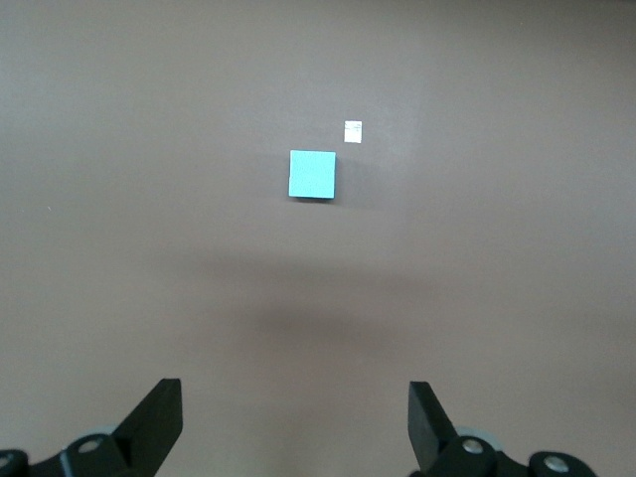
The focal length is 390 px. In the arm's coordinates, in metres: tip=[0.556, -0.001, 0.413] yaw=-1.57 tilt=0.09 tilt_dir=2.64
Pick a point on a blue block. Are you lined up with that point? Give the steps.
Blue block: pixel (312, 168)
Spot straight below the gripper: (326, 236)
Error right in the image ≈ -0.017 m
Error up in the image ≈ 0.101 m
Image right, in the arm's axes = (cos(yaw), sin(yaw)) = (cos(-1.57), sin(-1.57)) = (0.001, -1.000)
Image up, in the arm's axes = (-sin(yaw), cos(yaw)) = (1.000, 0.001)
Move = error right × image right + error up × image up = -0.017 × (0.001, -1.000) + 0.101 × (1.000, 0.001) = (0.101, 0.017) m
Target = tip + move = (0.556, -0.001) + (0.101, 0.017) = (0.657, 0.016) m
Distance to move = √(0.101² + 0.017²) = 0.102 m
Lined up (within 0.02 m)? 0.102 ≥ 0.02, so no
